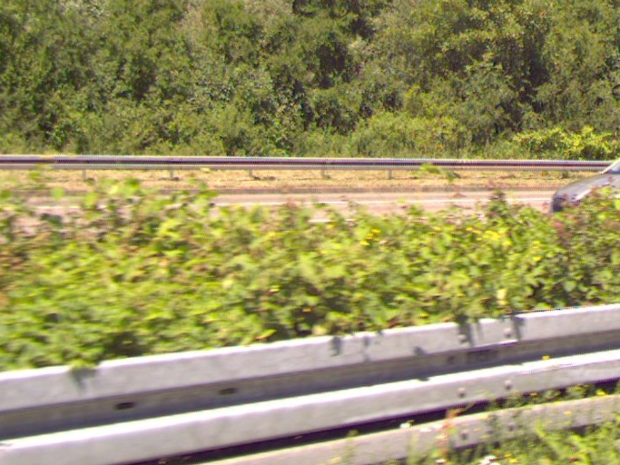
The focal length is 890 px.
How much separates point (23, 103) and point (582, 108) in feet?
60.1

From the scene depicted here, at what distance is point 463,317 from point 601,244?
1352 mm

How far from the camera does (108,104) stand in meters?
24.8

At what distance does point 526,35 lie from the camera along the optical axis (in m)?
31.2

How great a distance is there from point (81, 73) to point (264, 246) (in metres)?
23.5

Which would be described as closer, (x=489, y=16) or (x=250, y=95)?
(x=250, y=95)

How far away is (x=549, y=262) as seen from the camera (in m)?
4.04

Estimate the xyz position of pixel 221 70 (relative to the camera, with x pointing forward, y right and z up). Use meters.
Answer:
(26.71, -2.55, 4.61)

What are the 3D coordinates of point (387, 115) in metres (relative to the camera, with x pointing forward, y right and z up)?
(27.64, 2.43, 3.48)

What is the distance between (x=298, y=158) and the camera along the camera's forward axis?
23190 mm

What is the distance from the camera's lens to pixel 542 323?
3565mm

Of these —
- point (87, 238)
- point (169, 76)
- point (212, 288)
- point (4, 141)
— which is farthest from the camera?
point (169, 76)

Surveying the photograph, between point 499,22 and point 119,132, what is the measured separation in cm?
1287

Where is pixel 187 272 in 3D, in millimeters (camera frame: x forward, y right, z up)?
(3337, -429, -131)

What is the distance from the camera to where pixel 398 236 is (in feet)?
12.9

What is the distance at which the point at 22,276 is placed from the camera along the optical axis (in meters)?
3.24

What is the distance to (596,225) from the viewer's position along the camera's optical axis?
4.39 metres

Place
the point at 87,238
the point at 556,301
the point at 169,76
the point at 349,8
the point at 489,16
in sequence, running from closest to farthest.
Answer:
the point at 556,301
the point at 87,238
the point at 169,76
the point at 489,16
the point at 349,8

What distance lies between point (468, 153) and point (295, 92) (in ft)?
20.4

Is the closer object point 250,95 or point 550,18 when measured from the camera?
point 250,95

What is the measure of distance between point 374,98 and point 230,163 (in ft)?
23.9

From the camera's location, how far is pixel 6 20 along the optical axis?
2475 cm

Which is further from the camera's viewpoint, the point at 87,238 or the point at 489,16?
the point at 489,16
